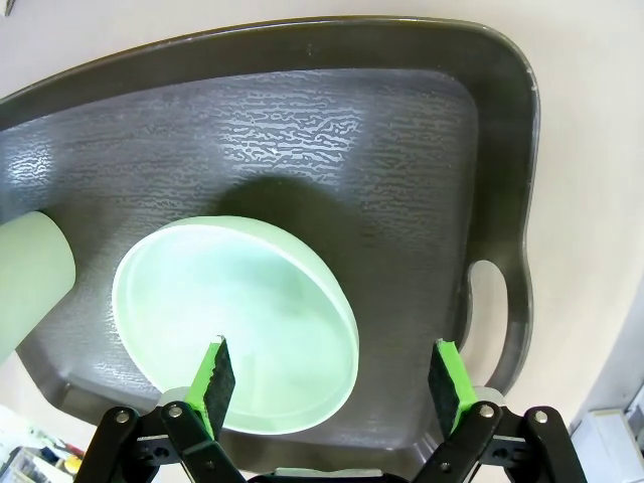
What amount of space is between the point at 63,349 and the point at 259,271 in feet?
0.767

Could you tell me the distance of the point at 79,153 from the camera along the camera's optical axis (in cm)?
17.4

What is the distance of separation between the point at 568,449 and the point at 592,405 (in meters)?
1.977

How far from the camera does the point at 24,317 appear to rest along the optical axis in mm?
159

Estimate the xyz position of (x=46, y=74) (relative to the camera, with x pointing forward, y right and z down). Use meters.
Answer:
(0.159, -0.169, -0.106)

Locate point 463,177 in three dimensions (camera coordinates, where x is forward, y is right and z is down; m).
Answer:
(0.156, 0.064, -0.032)

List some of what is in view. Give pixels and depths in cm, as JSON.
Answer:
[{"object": "bowl", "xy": [236, 322], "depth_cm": 17.2}]

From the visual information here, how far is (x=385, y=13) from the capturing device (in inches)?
5.14

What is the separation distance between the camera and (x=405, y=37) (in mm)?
119

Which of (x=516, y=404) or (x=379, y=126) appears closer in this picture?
(x=379, y=126)

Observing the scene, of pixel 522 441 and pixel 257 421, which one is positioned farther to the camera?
pixel 257 421

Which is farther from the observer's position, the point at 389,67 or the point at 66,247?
the point at 66,247

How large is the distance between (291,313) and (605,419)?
6.664 ft

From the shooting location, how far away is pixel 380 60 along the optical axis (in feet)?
0.448

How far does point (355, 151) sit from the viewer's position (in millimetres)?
157

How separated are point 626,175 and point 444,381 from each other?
0.480 ft

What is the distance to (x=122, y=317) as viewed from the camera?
14.8cm

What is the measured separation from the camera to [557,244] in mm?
165
